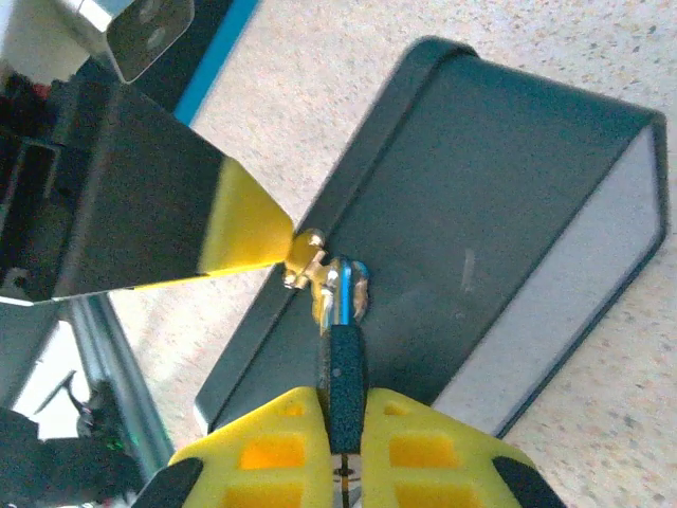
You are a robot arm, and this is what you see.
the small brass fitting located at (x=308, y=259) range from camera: 140 millimetres
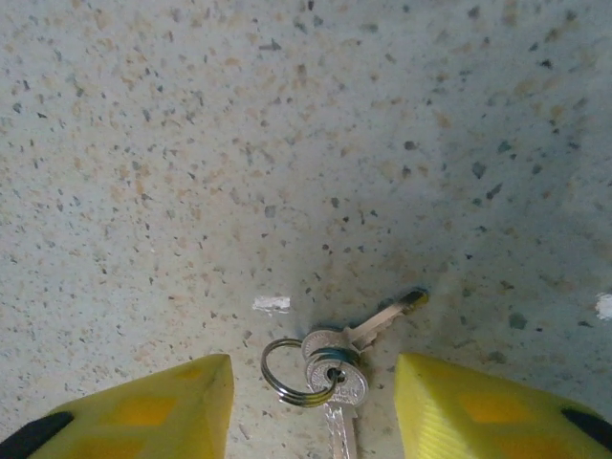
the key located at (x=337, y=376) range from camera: 100 millimetres
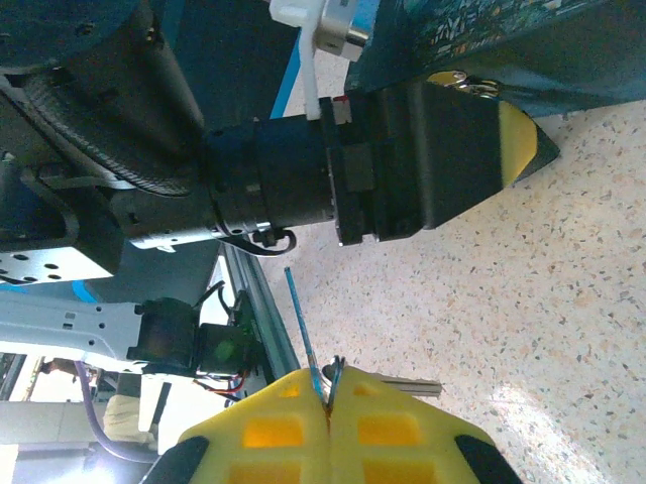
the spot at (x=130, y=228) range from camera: 189 millimetres
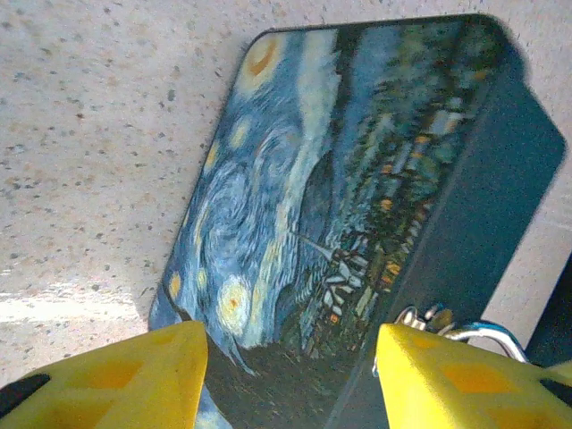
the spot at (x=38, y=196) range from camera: 152 millimetres
